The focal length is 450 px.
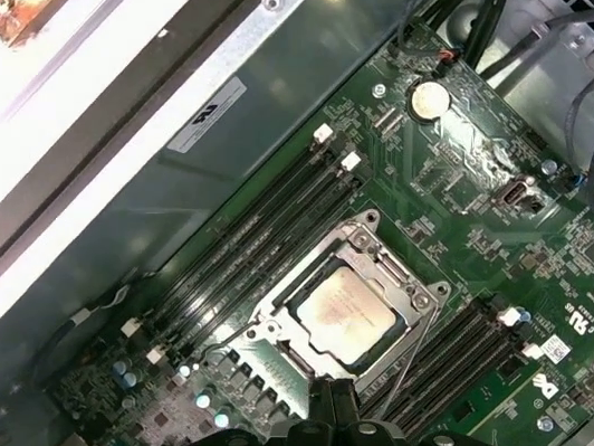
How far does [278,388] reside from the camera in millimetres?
251

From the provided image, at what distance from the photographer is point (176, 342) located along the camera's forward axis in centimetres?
25.1

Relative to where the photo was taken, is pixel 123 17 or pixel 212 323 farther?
pixel 123 17

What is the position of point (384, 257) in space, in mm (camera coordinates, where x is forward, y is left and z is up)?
(238, -47, -19)

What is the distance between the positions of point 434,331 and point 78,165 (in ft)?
0.666

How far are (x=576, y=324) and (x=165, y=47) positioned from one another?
24.8 centimetres

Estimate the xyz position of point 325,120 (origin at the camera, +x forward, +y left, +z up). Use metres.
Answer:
(0.246, -0.016, 0.057)

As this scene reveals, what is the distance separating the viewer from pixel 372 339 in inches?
9.41

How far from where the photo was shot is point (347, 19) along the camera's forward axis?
0.560ft

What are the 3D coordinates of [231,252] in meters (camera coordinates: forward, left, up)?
(0.247, 0.036, -0.016)

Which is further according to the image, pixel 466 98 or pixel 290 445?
pixel 466 98

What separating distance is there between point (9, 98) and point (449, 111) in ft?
0.886

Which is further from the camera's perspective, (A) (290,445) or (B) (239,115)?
(B) (239,115)

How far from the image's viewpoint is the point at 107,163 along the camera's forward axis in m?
0.101

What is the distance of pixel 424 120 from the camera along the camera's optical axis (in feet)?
0.783

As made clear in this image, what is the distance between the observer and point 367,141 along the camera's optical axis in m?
0.244

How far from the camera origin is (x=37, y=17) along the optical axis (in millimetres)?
272

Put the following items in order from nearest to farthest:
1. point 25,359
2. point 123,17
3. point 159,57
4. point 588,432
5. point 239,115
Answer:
point 159,57 → point 239,115 → point 25,359 → point 588,432 → point 123,17

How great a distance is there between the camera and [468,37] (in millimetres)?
250

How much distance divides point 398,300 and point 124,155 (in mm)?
175

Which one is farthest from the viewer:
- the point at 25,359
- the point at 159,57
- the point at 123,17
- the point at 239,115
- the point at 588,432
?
the point at 123,17

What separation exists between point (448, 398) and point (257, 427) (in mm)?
108
